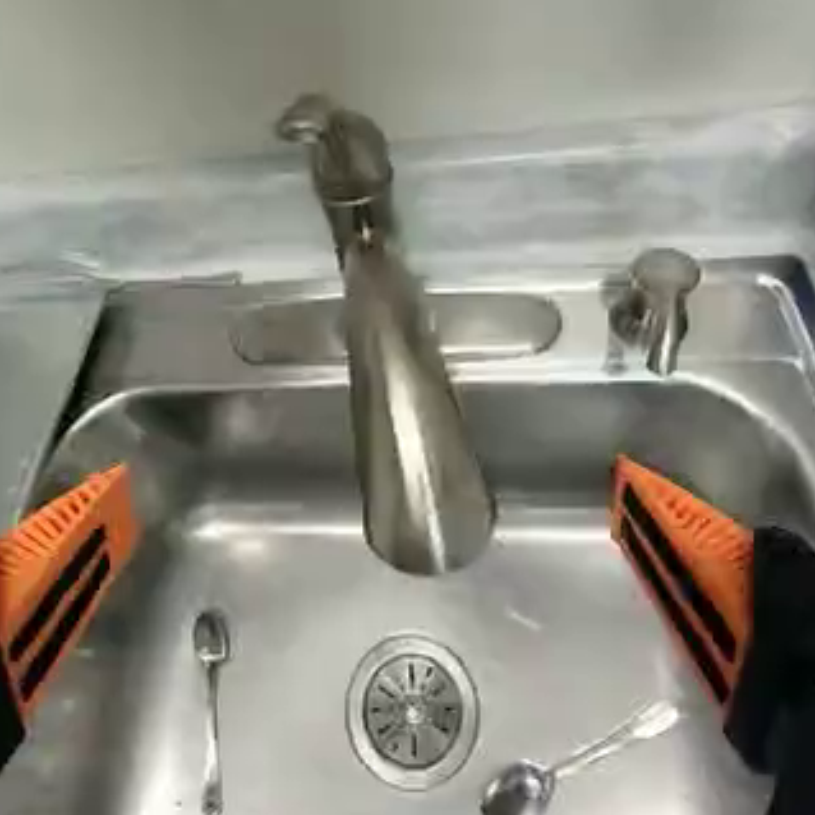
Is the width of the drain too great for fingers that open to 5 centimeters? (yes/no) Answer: Yes
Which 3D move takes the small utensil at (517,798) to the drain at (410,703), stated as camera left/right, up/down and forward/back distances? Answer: 8.2 centimeters left, 4.5 centimeters up, 5.3 centimeters forward
